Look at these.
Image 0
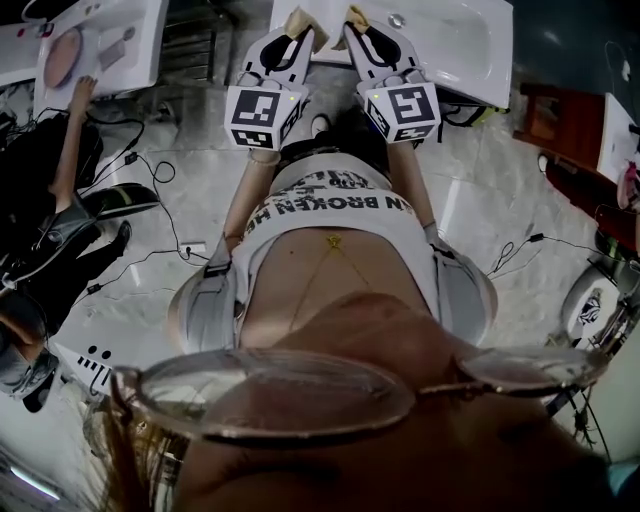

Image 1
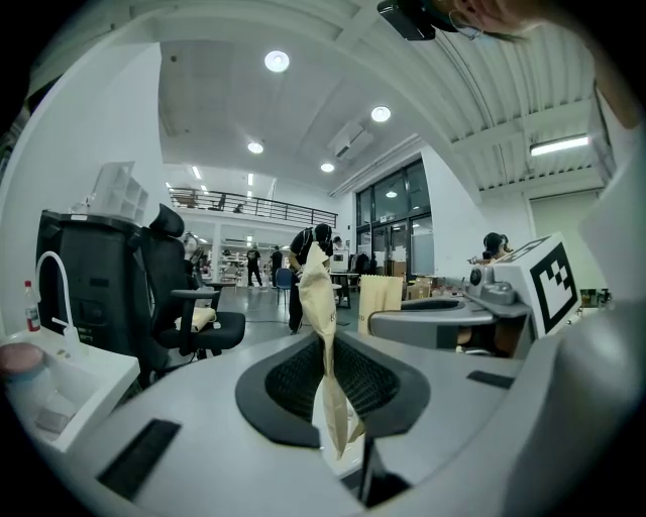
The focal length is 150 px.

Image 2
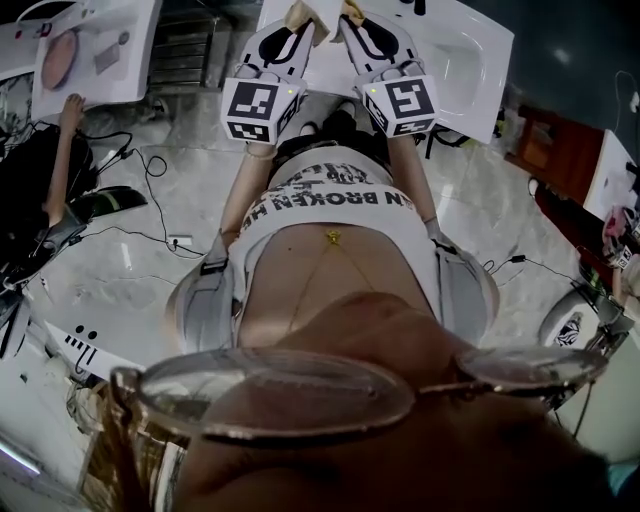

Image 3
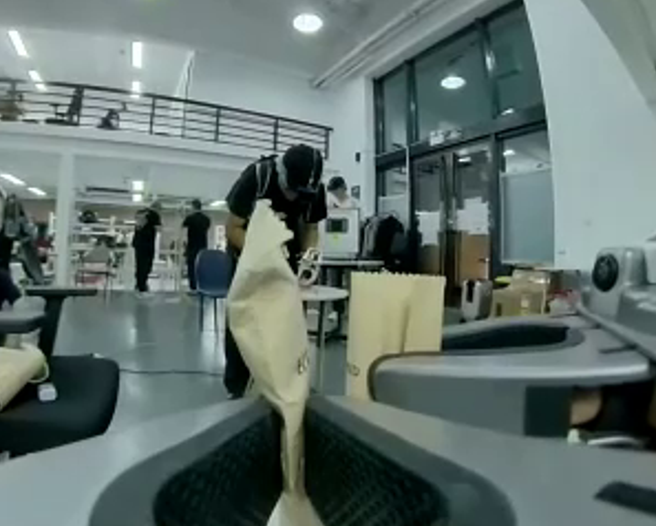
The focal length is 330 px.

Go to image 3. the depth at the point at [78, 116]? The depth is 409 cm.
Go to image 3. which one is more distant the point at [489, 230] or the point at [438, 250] The point at [438, 250] is farther.
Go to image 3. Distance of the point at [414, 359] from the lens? Maybe 13 cm.
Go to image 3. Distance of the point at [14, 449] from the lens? Its depth is about 48 cm.
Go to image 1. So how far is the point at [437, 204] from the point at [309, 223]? Roughly 448 cm.
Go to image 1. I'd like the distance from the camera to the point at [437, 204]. Approximately 324 cm.
